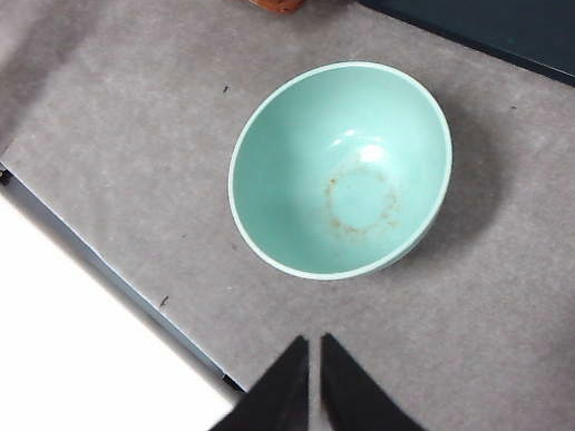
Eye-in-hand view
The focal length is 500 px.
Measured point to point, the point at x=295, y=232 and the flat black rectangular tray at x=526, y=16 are 18.7 centimeters apart.
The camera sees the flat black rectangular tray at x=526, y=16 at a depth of 29.6 centimeters.
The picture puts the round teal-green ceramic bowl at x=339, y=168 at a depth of 31.4 centimeters.
